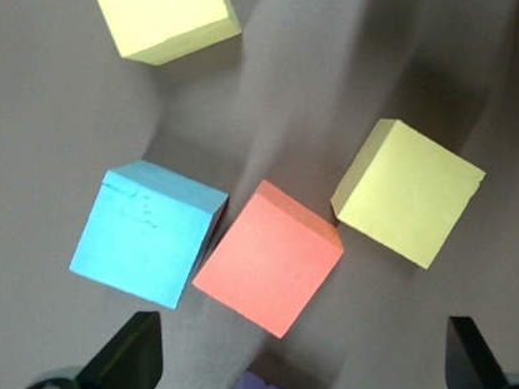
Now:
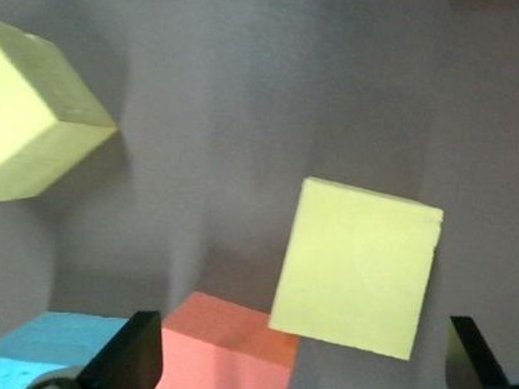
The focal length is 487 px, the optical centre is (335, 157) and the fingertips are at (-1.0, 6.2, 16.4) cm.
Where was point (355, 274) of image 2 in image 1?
[410, 198]
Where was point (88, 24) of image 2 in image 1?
out of view
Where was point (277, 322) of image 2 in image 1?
[344, 215]
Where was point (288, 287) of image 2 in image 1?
[360, 191]
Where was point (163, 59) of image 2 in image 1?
out of view
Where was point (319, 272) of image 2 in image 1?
[385, 188]
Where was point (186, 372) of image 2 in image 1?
[267, 231]
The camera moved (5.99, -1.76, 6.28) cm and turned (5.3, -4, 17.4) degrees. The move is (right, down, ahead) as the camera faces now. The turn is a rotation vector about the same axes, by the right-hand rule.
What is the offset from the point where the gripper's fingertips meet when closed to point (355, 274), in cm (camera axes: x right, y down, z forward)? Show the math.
In image 1: (410, 198)
Lens distortion: small
With the camera's turn undone = (410, 198) rotated by (-5.3, 4, -17.4) degrees = (462, 214)
Parallax in x = 462 - 355 = 107 px
Pixels from centre = 462 - 335 = 127 px
Depth = (focal length · move right - pixels from centre · move ahead) / parallax = (487 · 5.99 - 127 · 6.28) / 107 = (2917.13 - 797.56) / 107 = 2119.57 / 107 = 19.8 cm
Right of the camera = (x - centre x) · depth / focal length = (355 - 335) · 19.8 / 487 = 0.8 cm
Down from the camera = (y - centre y) · depth / focal length = (274 - 157) · 19.8 / 487 = 4.8 cm
From the fingertips = (right, down, depth) - fingertips = (0.8, 4.8, 19.8) - (-1.0, 6.2, 16.4) = (1.8, -1.4, 3.4) cm
Between the fingers? no
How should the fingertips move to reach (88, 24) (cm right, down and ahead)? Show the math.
In image 1: out of view, so can't triangulate
Depth by eye ≈ 25.8 cm
Right of the camera = (x - centre x) · depth / focal length = (88 - 335) · 25.8 / 487 = -13.1 cm
Down from the camera = (y - centre y) · depth / focal length = (24 - 157) · 25.8 / 487 = -7.0 cm
From the fingertips = (right, down, depth) - fingertips = (-13.1, -7.0, 25.8) - (-1.0, 6.2, 16.4) = (-12.1, -13.2, 9.4) cm
Between the fingers? no
